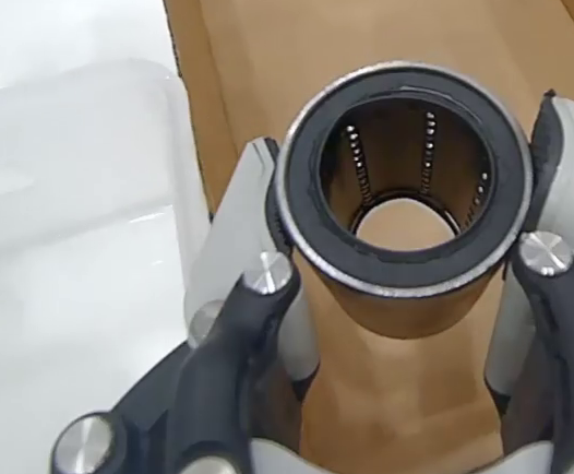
Estimate the distance from the camera to the metal sleeve @ 399,296. (in cm) Digits only.
=> 9.7
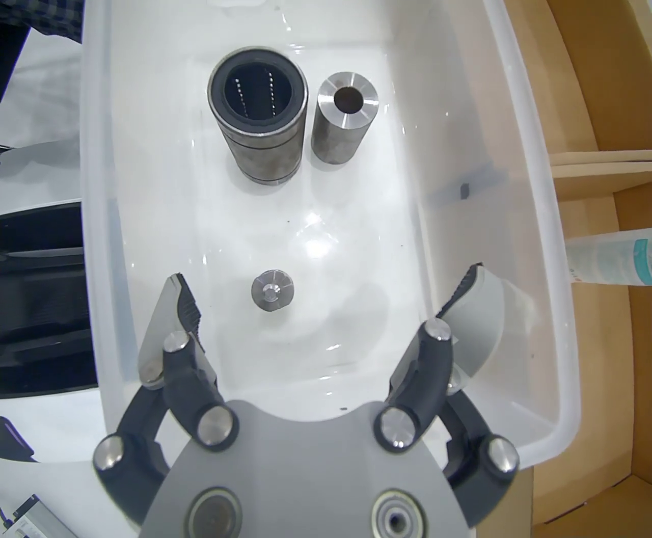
Estimate the distance from the camera to the slimmer steel sleeve @ 343,119. (in cm) Digits only.
=> 14.5
